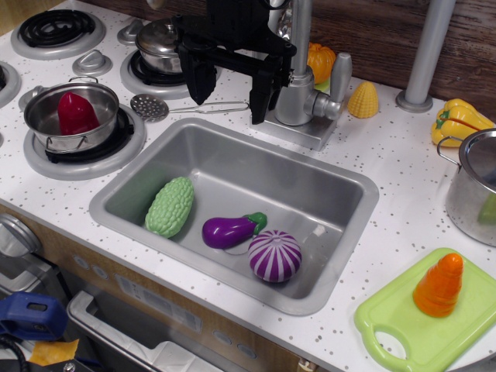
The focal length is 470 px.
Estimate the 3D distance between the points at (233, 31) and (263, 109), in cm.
6.2
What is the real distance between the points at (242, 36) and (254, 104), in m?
0.052
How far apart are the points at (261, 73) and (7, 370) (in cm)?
24.5
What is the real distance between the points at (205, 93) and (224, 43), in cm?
6.8
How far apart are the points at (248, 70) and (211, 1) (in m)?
0.056
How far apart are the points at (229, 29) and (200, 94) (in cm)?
7.4
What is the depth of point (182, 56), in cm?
36.4
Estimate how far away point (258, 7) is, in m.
0.337
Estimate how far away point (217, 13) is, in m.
0.325
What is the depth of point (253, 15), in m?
0.334
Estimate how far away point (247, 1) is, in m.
0.320
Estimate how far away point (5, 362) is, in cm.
26.8
